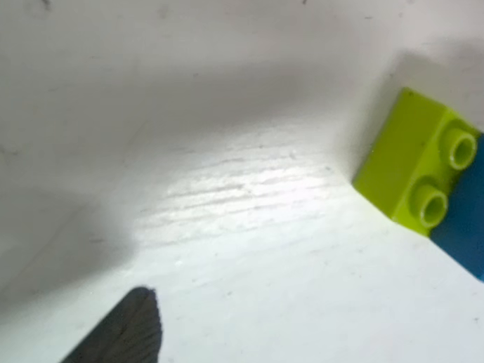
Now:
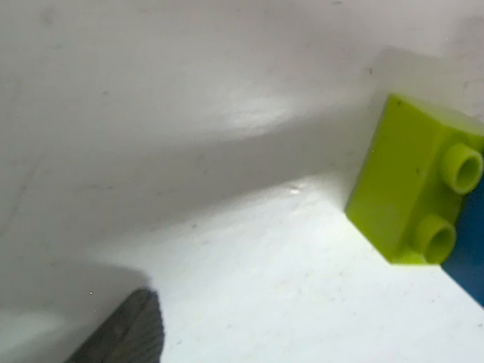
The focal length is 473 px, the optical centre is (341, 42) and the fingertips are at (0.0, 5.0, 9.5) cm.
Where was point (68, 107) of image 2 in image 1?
[168, 82]
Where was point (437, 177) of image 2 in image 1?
[438, 152]
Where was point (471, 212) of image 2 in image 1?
[461, 190]
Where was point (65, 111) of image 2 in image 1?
[166, 86]
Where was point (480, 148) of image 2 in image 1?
[474, 134]
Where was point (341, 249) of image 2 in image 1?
[361, 229]
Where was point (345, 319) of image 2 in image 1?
[362, 294]
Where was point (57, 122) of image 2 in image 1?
[159, 94]
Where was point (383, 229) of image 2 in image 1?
[386, 191]
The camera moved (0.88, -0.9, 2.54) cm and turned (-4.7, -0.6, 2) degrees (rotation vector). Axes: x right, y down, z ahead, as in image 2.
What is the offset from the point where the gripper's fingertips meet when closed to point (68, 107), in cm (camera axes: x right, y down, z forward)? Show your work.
Same point in image 1: (168, 82)
Lens distortion: small
Corrected for the turn = (168, 82) rotated by (4.7, 0.6, -2) degrees = (175, 49)
Disparity in x = 175 − 68 = 107 px
Pixels from centre = 175 − 341 = -166 px
Depth = (focal length × move right − pixels from centre × move ahead) ÷ disparity = (473 × 0.88 − (-166) × 2.54) ÷ 107 = (416.24 − (-421.64)) ÷ 107 = 837.88 ÷ 107 = 7.8 cm
Right of the camera = (x − centre x) × depth ÷ focal length = (68 − 341) × 7.8 ÷ 473 = -4.5 cm
Down from the camera = (y − centre y) × depth ÷ focal length = (107 − 42) × 7.8 ÷ 473 = 1.1 cm
From the fingertips = (right, down, depth) − fingertips = (-4.5, 1.1, 7.8) − (0.0, 5.0, 9.5) = (-4.5, -3.9, -1.7) cm
Would the fingertips close on that exact spot? no
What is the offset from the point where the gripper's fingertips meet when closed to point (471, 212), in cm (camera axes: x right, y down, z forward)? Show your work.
Same point in image 1: (461, 190)
Lens distortion: small
Corrected for the turn = (461, 190) rotated by (4.7, 0.6, -2) degrees = (468, 144)
Disparity in y = 144 − 212 = -68 px
Pixels from centre = 144 − 42 = 102 px
Depth = (focal length × move down − pixels from centre × move ahead) ÷ disparity = (473 × (-0.9) − 102 × 2.54) ÷ (-68) = (-425.7 − 259.08) ÷ (-68) = -684.78 ÷ (-68) = 10.1 cm
Right of the camera ≈ 2.8 cm
Down from the camera ≈ 3.4 cm
From the fingertips = (right, down, depth) − fingertips = (2.8, 3.4, 10.1) − (0.0, 5.0, 9.5) = (2.8, -1.6, 0.6) cm
Would the fingertips close on that exact spot? maybe
